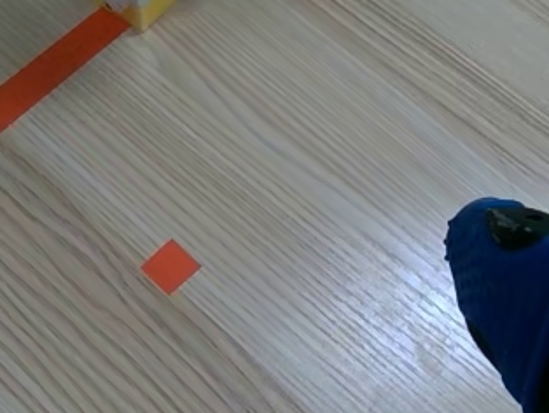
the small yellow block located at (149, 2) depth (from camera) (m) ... 0.343
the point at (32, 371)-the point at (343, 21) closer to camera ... point at (32, 371)
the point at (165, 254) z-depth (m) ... 0.312
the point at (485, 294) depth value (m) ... 0.107
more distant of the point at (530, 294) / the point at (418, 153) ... point at (418, 153)
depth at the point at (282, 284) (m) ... 0.313
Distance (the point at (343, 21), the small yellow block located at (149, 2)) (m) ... 0.105
